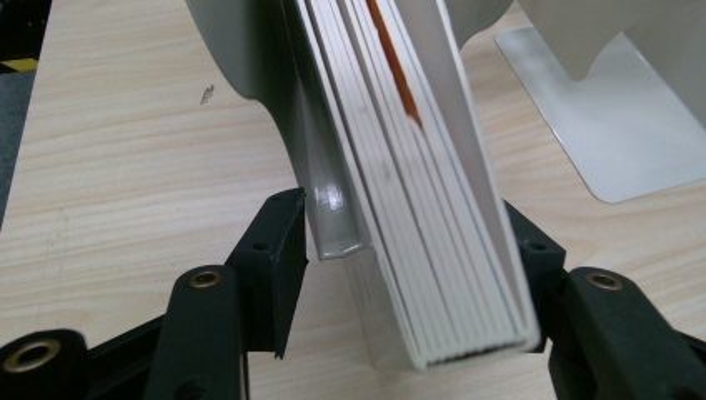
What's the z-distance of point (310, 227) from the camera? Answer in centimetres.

In camera coordinates, point (310, 227) has a depth of 18.5 centimetres.

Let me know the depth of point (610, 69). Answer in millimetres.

The estimated depth of point (610, 69) from the camera is 233 millimetres.

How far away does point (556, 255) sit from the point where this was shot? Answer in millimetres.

Point (556, 255) has a depth from the camera of 75 millimetres.

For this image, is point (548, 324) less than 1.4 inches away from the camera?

no

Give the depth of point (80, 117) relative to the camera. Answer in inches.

The camera sees point (80, 117) at a depth of 8.8 inches.

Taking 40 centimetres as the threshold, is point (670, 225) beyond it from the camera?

no

